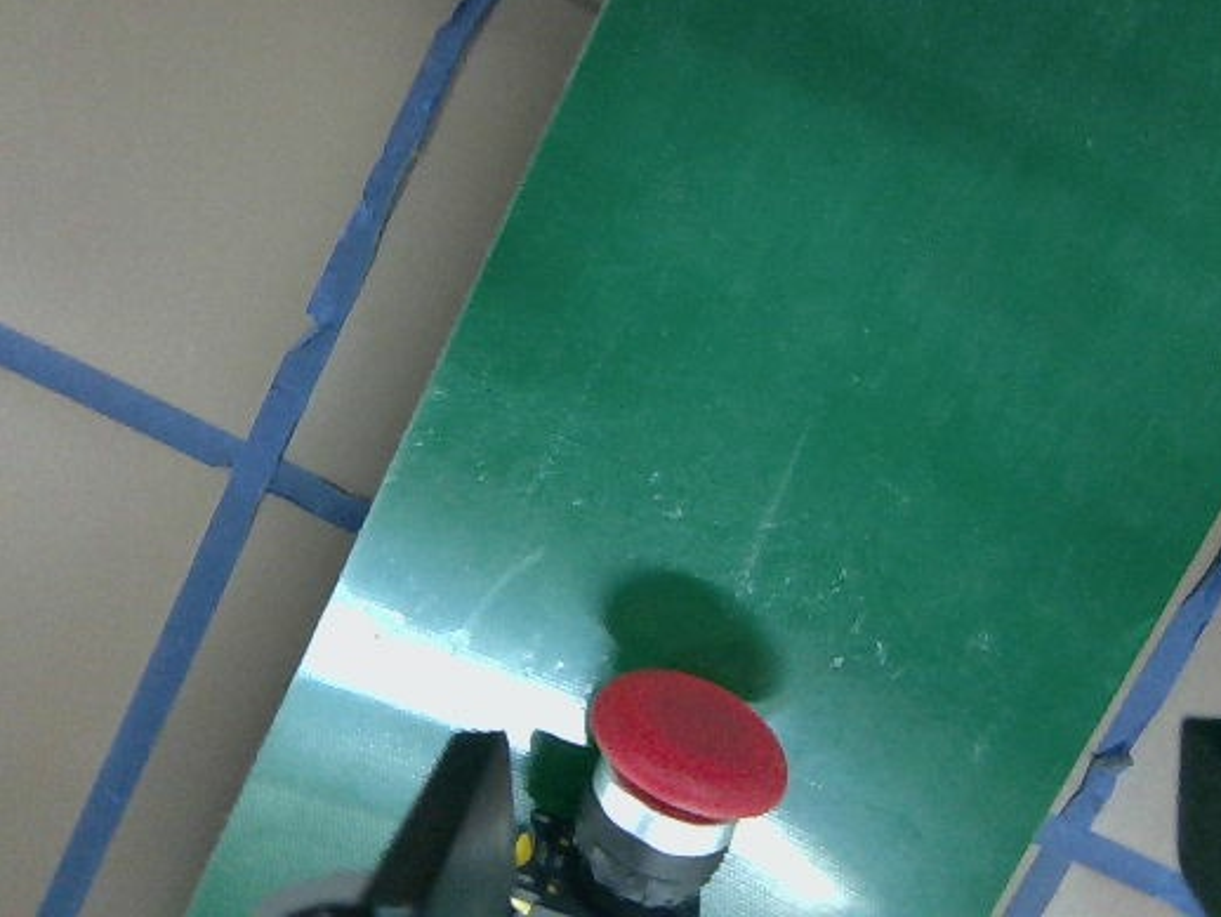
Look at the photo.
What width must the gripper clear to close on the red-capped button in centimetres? 2.4 centimetres
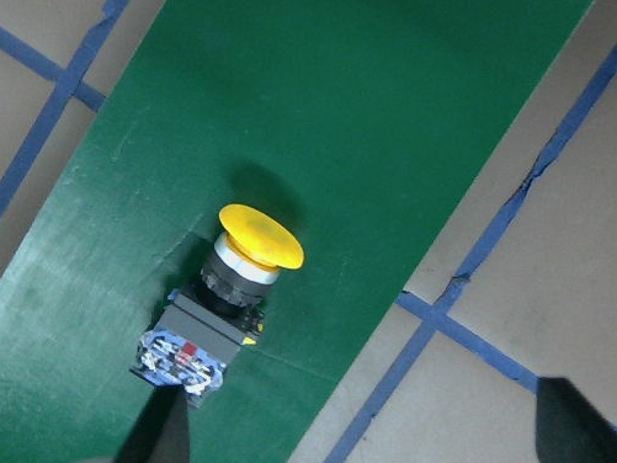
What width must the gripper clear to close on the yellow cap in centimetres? 1.9 centimetres
